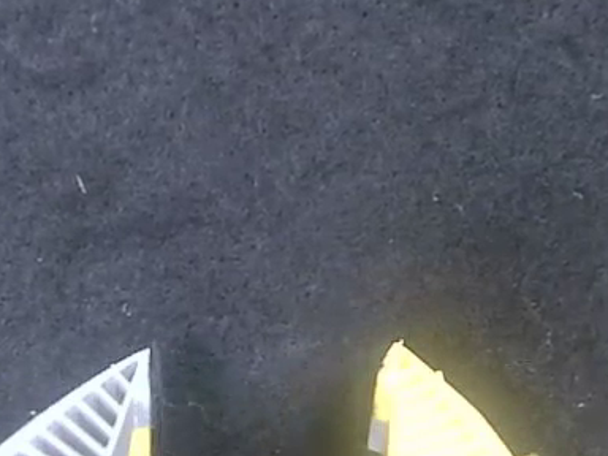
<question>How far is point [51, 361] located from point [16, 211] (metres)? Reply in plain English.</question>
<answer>About 0.028 m, straight-line.</answer>
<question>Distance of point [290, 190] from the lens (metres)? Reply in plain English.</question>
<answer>I'd say 0.136 m.</answer>
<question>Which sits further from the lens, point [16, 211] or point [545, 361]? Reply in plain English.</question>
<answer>That's point [545, 361].</answer>
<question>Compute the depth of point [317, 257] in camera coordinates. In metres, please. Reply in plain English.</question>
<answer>Roughly 0.138 m.</answer>
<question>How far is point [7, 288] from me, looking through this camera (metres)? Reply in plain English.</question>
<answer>Depth: 0.125 m.</answer>
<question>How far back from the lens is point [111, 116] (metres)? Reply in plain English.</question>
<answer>0.128 m.</answer>
